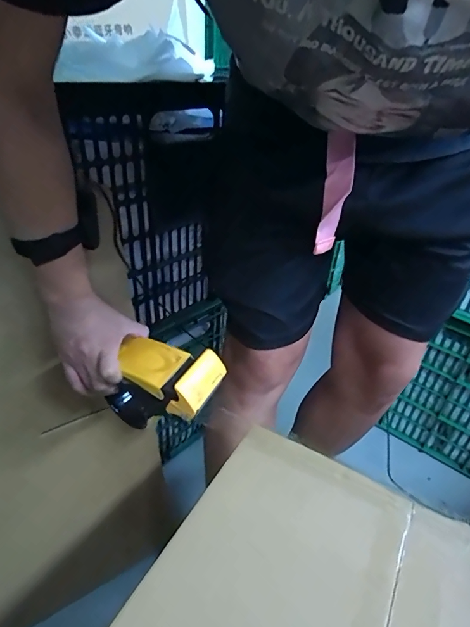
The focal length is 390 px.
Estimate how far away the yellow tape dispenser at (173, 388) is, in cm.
48.6
